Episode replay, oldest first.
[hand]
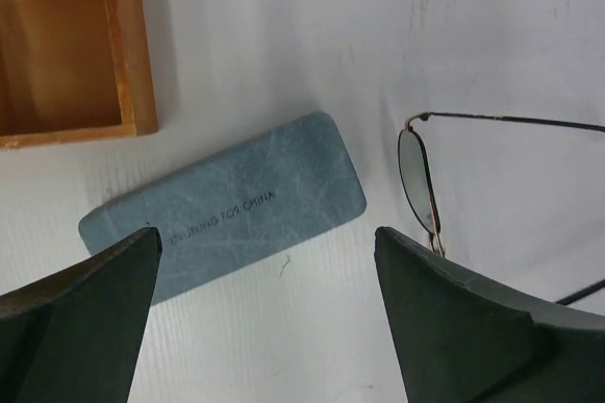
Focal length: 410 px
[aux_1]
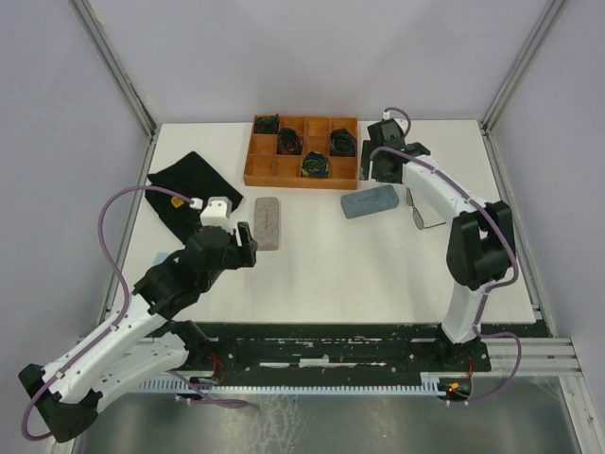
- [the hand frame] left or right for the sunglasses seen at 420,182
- Right.
